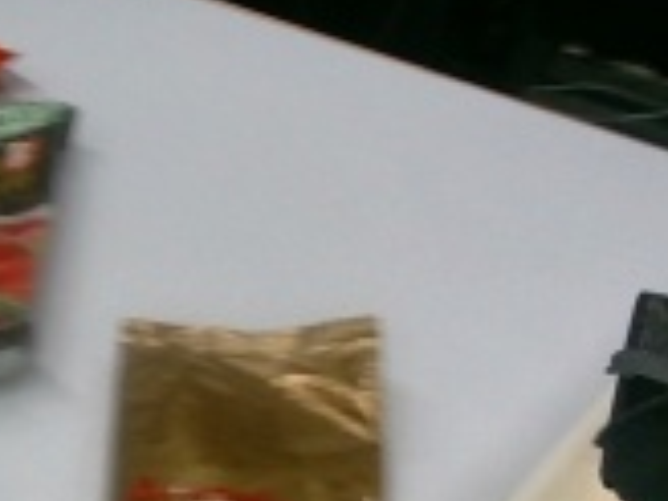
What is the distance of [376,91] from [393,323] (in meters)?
0.231

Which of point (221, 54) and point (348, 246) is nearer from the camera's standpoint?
point (348, 246)

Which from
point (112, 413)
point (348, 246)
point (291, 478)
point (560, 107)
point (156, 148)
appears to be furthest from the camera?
point (560, 107)

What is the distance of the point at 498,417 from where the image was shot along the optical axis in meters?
0.334

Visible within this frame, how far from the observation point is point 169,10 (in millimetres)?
649

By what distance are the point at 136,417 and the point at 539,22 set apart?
1752 millimetres

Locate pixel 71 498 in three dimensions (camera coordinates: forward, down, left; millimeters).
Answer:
(272, 80, 84)

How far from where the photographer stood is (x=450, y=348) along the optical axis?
36.3cm

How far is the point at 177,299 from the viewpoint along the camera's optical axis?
1.203 feet

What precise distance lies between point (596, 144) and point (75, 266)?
1.013 ft

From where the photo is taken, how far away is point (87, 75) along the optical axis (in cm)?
54.2

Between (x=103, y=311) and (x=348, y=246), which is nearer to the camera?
(x=103, y=311)

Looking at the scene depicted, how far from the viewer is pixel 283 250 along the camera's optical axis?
40.5 centimetres

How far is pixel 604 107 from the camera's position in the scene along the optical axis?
2135mm

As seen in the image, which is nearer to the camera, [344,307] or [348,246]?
[344,307]

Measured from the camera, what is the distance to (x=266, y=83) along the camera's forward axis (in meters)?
0.557

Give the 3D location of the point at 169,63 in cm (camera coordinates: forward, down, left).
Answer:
(57.0, -12.1, 10.8)

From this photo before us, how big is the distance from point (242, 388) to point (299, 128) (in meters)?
0.246

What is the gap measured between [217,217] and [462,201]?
12.4 cm

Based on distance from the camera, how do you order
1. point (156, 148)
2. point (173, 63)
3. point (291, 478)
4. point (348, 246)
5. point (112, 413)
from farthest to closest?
point (173, 63) > point (156, 148) > point (348, 246) > point (112, 413) > point (291, 478)

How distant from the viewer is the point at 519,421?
0.333 metres

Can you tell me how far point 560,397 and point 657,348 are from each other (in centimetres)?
26.4

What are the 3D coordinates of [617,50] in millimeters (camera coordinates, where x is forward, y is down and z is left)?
(2343, -483, -672)
